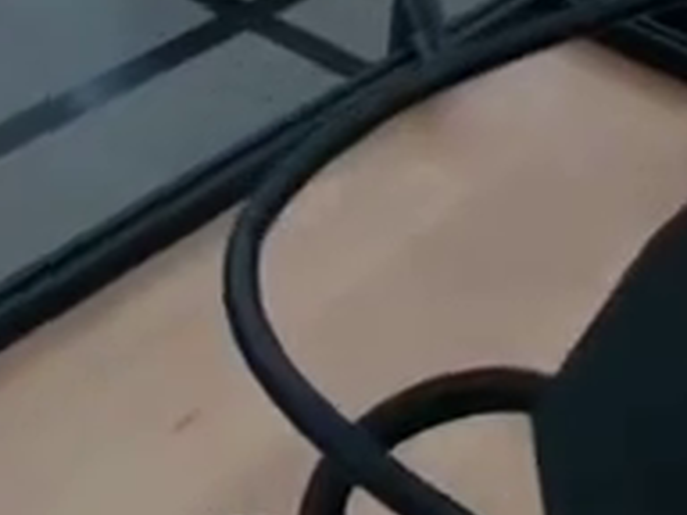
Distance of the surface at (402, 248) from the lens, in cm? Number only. 59.8
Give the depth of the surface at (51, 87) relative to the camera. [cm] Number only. 201.2
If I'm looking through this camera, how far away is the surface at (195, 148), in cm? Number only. 189.9
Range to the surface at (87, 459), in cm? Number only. 47.9
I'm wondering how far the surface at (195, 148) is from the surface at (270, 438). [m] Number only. 1.442
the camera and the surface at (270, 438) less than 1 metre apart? Yes
